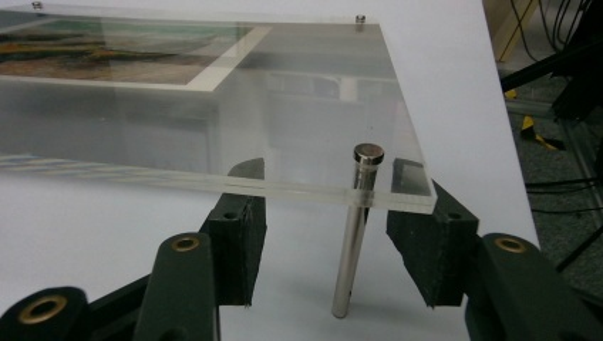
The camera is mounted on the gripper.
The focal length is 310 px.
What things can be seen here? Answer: Clear sheet, metal posts, picture with a pale border, white surface, dark gripper fingers, cables
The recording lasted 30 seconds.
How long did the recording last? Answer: The recording lasted 30 seconds.
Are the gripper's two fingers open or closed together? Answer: The two fingers are open, with a gap between them.
From this vantage point, how far off is the metal leg near (351, 256)? Answer: about 0.098 metres
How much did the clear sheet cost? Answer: The photo can't show what the clear sheet cost.
